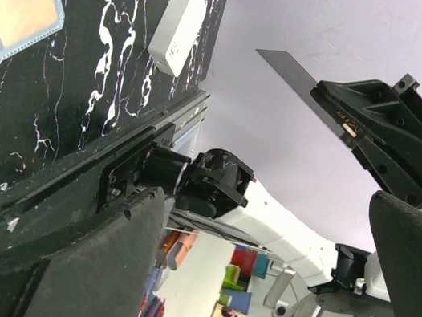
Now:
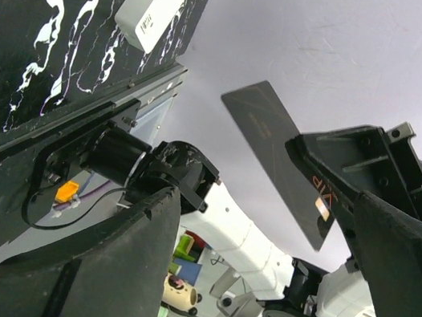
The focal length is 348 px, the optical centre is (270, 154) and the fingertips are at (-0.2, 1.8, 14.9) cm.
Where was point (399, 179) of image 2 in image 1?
[414, 117]
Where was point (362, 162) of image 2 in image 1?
[378, 104]
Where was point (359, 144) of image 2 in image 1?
[373, 98]
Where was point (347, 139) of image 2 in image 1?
[362, 94]
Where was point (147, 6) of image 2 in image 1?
[171, 36]
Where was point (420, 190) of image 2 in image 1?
out of view
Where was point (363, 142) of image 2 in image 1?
[376, 95]
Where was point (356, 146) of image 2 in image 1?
[371, 100]
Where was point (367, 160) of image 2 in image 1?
[381, 103]
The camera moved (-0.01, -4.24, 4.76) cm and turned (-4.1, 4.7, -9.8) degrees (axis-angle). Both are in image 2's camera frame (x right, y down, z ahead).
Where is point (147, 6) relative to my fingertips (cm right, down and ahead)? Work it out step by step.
Same point in image 1: (171, 36)
Lens distortion: small
With the camera's turn undone = (171, 36) rotated by (4.1, -4.7, 9.8) degrees = (161, -15)
Parallax in y = -15 - 6 = -21 px
Pixels from centre = -15 - 154 = -169 px
Depth = (focal length * move down - pixels from centre * move ahead) / parallax = (348 * (-4.24) - (-169) * 4.76) / (-21) = (-1475.52 - (-804.44)) / (-21) = -671.08 / (-21) = 32.0 cm
Right of the camera ~ -11.4 cm
Down from the camera ~ -13.7 cm
From the fingertips = (right, down, depth) - fingertips = (-11.4, -13.7, 32.0) - (-0.2, 1.8, 14.9) = (-11.2, -15.5, 17.1) cm
If I closed now, would that point be between the fingertips? no
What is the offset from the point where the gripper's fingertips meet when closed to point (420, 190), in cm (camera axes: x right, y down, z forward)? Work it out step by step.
Same point in image 1: out of view, so can't triangulate
Depth ~ 23.2 cm
Right of the camera = (x - centre x) * depth / focal length = (420 - 270) * 23.2 / 348 = 10.0 cm
Down from the camera = (y - centre y) * depth / focal length = (190 - 154) * 23.2 / 348 = 2.4 cm
From the fingertips = (right, down, depth) - fingertips = (10.0, 2.4, 23.2) - (-0.2, 1.8, 14.9) = (10.2, 0.6, 8.3) cm
If I closed now, would that point be between the fingertips? no
